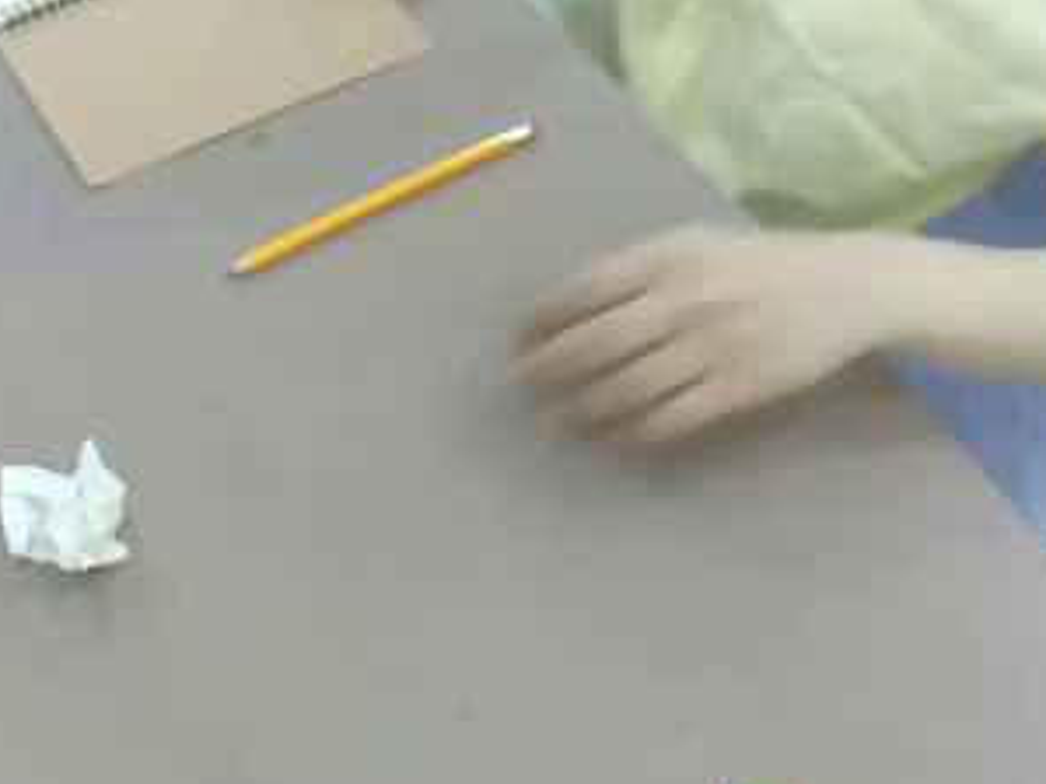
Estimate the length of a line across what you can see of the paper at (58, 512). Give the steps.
Real size: about 5.3 cm
Opposite edges: (1, 527), (123, 497)
Size in pixels = sqrt((123 - 1)^2 + (527 - 497)^2) = 126 px
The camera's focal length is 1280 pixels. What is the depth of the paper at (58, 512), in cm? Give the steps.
Distance = focal length * real size / size in pixels = 1280 * 5.3 / 126 = 53.8 cm
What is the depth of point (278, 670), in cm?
49.9
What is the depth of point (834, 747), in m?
0.494
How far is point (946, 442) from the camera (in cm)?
56.8
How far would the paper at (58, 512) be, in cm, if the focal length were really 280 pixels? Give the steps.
Distance = focal length * real size / size in pixels = 280 * 5.3 / 126 = 11.8 cm
